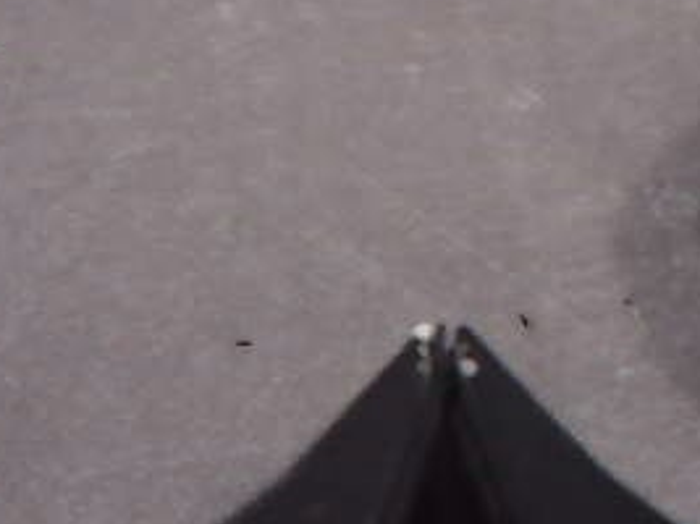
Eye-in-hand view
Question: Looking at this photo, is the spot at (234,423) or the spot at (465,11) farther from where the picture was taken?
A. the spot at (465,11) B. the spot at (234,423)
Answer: A. the spot at (465,11)

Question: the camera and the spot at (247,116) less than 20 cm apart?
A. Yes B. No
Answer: B. No

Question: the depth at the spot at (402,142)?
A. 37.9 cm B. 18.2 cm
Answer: A. 37.9 cm

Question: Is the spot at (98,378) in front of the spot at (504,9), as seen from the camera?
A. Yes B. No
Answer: A. Yes

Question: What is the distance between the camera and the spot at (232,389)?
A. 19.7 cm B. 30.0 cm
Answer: B. 30.0 cm

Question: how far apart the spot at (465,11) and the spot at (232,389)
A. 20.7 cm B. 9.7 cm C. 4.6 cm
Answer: A. 20.7 cm

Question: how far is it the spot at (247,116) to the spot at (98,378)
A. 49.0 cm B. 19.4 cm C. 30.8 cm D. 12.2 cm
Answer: D. 12.2 cm

